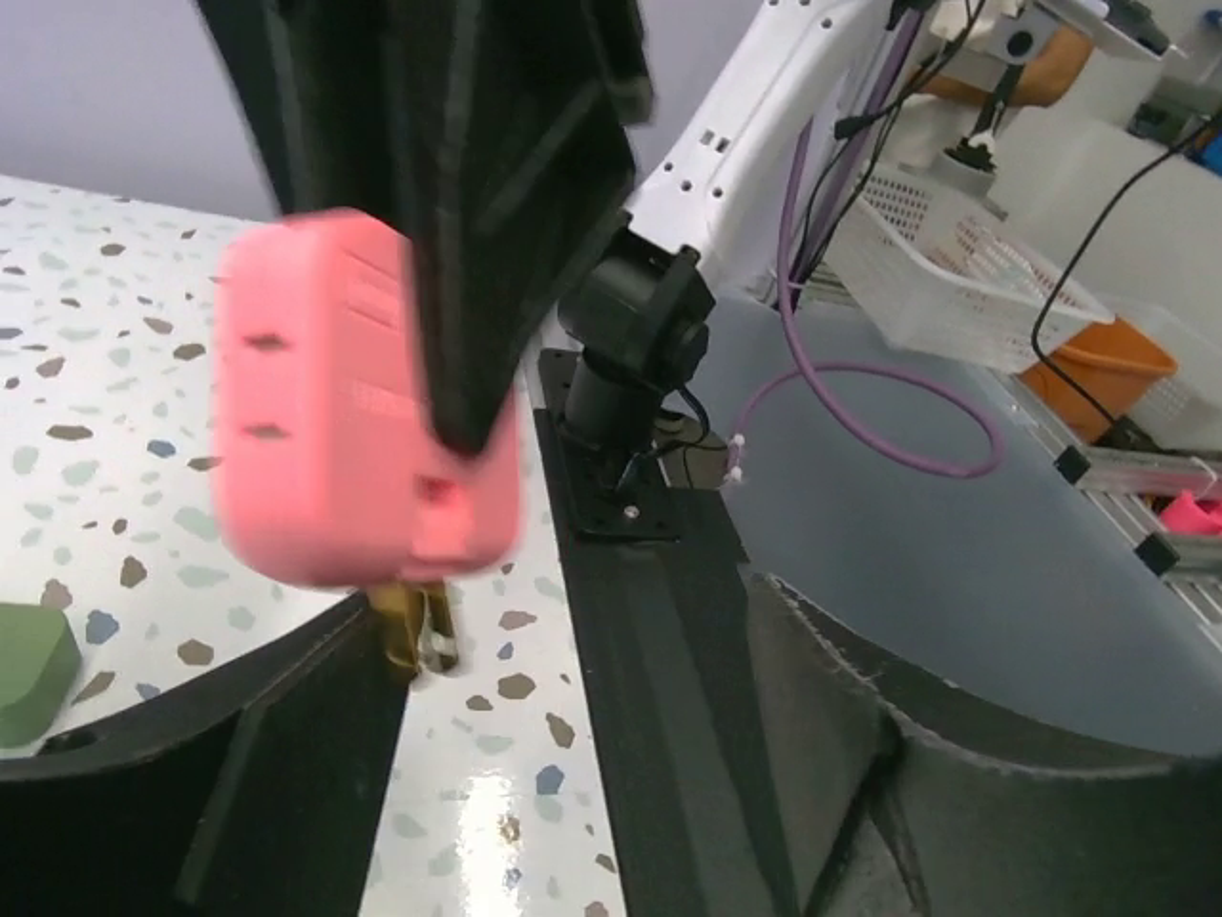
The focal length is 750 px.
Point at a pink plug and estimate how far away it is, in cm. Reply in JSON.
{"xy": [337, 486], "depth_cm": 10.2}
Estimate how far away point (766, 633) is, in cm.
12.0
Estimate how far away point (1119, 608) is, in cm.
56.8
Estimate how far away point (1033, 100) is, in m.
1.380
